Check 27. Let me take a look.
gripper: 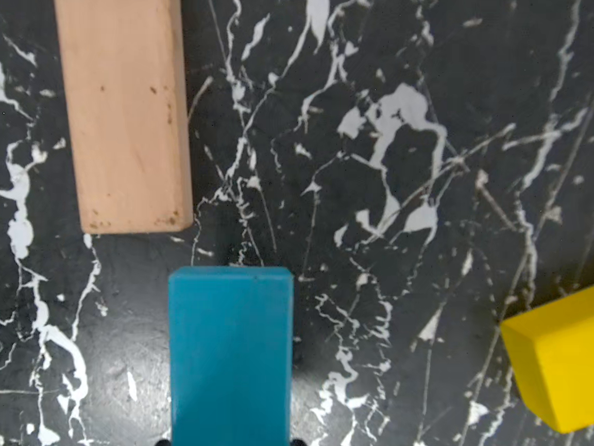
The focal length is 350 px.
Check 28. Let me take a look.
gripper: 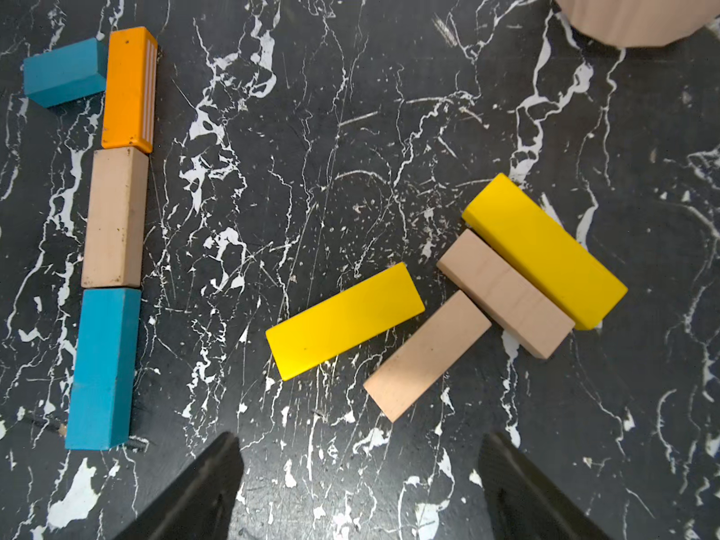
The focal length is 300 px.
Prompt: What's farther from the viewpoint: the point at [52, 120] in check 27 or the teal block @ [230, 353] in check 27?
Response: the point at [52, 120] in check 27

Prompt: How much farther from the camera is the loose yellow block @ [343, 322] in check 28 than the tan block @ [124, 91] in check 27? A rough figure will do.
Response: 9 cm

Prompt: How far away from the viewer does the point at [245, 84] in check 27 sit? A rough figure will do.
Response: 11 cm

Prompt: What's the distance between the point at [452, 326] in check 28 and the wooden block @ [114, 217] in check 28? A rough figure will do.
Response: 22 cm

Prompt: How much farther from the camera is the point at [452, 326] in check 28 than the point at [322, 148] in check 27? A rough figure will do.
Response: 6 cm

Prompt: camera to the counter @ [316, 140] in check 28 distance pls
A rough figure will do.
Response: 21 cm

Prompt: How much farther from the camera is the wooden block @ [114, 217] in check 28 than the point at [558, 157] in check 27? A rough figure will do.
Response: 8 cm

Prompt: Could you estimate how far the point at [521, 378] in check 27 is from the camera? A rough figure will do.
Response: 12 cm

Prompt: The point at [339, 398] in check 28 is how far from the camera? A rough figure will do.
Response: 18 cm

